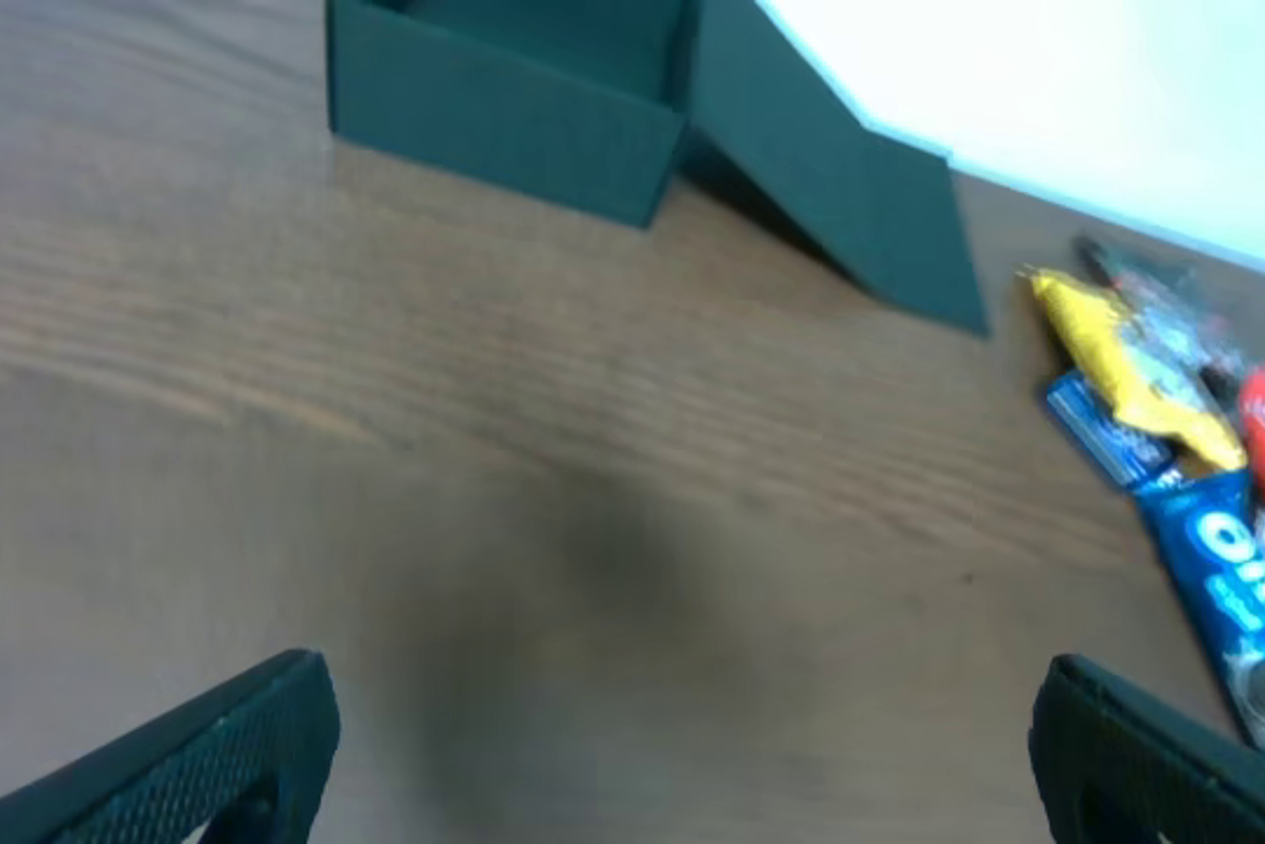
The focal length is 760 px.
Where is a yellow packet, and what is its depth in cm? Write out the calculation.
Position in the image: (1158, 399)
Endpoints: (1032, 271), (1224, 469)
Size in pixels = √((1224 − 1032)² + (469 − 271)²) = 276 px
Real size ≈ 17.7 cm
Depth = focal length × real size / size in pixels = 760 × 17.7 / 276 = 48.7 cm
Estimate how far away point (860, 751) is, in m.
0.319
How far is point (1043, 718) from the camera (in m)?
0.093
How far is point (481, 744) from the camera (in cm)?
27.3
